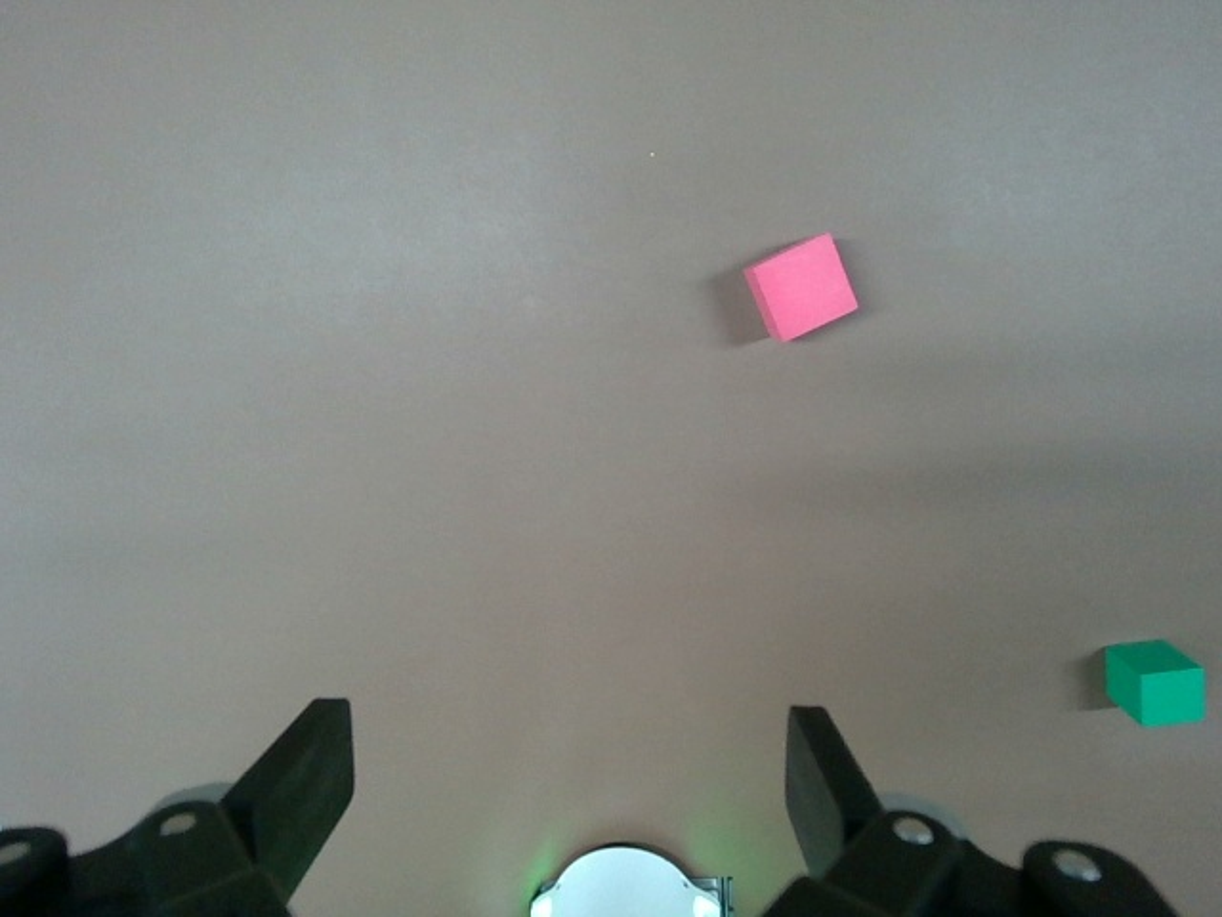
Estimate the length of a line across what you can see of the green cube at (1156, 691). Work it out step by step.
Physical size ≈ 7.2 cm
Opposite edges: (1156, 640), (1156, 725)
Size in the image = 725 - 640 = 85 px
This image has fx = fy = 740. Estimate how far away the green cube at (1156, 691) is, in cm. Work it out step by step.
Depth = focal length · physical size / size in the image = 740 · 7.2 / 85 = 62.7 cm
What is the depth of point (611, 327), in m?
0.608
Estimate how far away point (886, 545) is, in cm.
63.8
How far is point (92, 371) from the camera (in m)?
0.643
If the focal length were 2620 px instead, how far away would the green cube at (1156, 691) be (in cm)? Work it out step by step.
Depth = focal length · physical size / size in the image = 2620 · 7.2 / 85 = 221.9 cm
